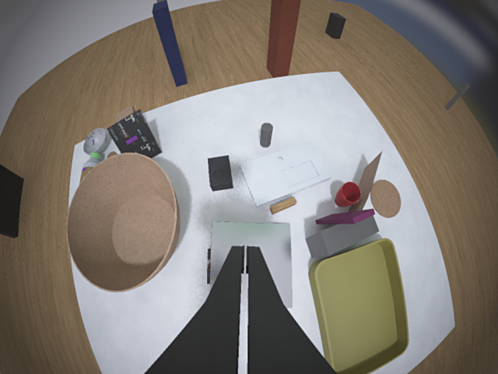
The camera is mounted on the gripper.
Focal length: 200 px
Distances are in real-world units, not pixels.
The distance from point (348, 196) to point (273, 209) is 7 in.
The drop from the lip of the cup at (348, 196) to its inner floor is 2 in.
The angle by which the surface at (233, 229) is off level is 10°.
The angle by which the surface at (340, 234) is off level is 0°.
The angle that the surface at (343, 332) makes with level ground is 0°.
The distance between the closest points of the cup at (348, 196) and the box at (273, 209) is 3 in.
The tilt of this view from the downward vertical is 22°.
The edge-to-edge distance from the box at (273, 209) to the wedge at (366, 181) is 5 in.
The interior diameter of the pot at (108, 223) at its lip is 10 in.
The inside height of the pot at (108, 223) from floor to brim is 5 in.
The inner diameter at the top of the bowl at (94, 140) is 3 in.
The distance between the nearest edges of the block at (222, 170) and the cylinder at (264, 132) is 3 in.
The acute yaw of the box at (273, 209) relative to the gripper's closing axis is 24°.
